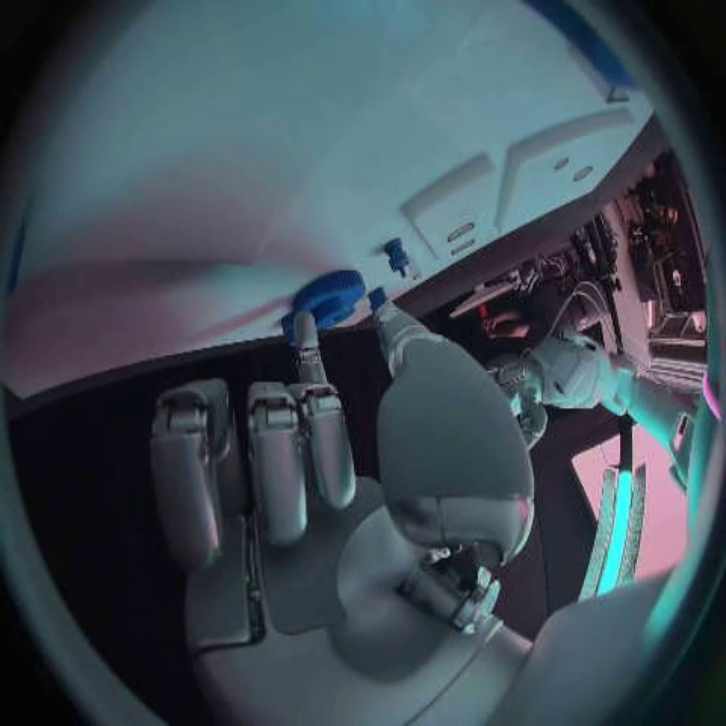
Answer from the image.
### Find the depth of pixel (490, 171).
approximately 7.3 centimeters

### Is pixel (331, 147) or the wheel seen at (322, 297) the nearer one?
pixel (331, 147)

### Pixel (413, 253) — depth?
approximately 16.0 centimeters

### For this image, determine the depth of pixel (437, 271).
approximately 24.1 centimeters

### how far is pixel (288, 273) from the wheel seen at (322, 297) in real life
approximately 3.1 centimeters

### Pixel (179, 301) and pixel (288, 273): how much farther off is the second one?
approximately 3.4 centimeters

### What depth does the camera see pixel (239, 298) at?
approximately 11.1 centimeters

